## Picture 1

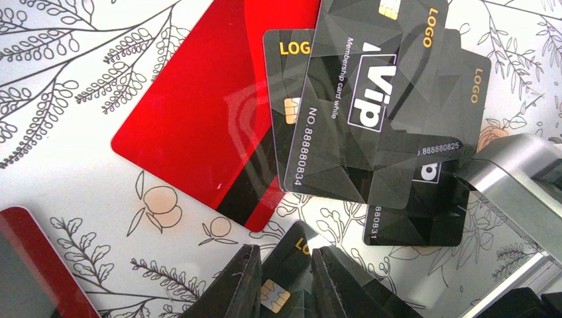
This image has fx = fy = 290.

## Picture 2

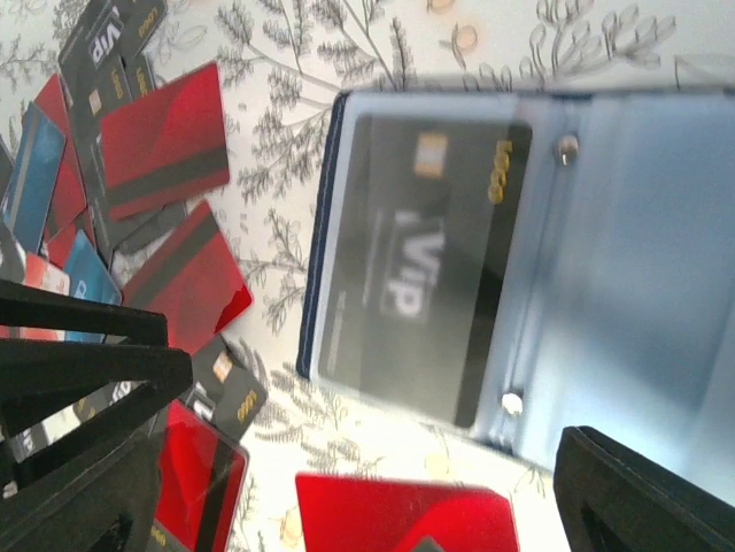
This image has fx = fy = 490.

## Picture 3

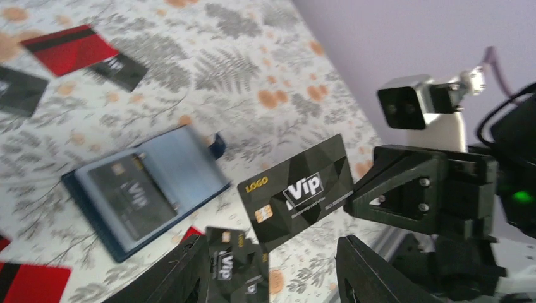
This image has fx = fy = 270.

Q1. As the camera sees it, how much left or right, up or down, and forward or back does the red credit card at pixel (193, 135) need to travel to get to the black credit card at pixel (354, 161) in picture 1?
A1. right by 5.4 cm; down by 0.8 cm; forward by 1.8 cm

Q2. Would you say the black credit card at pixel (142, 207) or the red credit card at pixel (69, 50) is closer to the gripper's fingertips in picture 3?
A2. the black credit card

